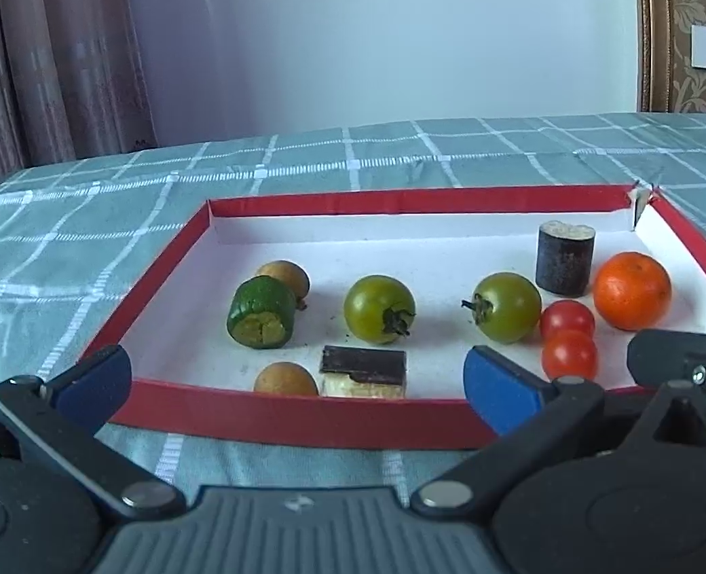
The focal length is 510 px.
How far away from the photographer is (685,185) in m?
0.405

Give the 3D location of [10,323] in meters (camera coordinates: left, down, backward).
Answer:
(0.222, 0.030, -0.277)

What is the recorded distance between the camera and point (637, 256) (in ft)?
0.795

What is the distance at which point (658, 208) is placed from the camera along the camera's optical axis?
303 mm

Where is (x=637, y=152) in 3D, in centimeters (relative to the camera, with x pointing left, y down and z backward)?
(-32.1, -13.8, -48.6)

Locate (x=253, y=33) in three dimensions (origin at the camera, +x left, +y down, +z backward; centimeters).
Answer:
(23.1, -60.5, -109.1)

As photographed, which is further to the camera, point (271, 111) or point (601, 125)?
point (271, 111)

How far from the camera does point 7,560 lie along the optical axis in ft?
0.140

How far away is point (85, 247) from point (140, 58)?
3.398 feet

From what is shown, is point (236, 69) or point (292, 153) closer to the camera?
point (292, 153)

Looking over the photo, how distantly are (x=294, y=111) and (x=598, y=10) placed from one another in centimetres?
76.7

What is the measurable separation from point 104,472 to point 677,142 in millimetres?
668

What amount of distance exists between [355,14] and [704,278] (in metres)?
1.014

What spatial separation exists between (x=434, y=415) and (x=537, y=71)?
41.46 inches

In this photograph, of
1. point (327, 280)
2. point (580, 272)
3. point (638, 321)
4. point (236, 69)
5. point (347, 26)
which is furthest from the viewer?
point (236, 69)

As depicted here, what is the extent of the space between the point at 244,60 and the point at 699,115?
1.007m

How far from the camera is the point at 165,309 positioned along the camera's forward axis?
271 mm

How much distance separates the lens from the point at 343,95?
3.723 feet

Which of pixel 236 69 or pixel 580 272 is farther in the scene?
pixel 236 69

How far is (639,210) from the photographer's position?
1.061ft

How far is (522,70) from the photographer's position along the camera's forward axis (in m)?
1.018

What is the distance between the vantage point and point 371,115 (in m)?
1.149

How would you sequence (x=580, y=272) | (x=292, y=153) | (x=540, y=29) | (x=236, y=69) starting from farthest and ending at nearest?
(x=236, y=69)
(x=540, y=29)
(x=292, y=153)
(x=580, y=272)
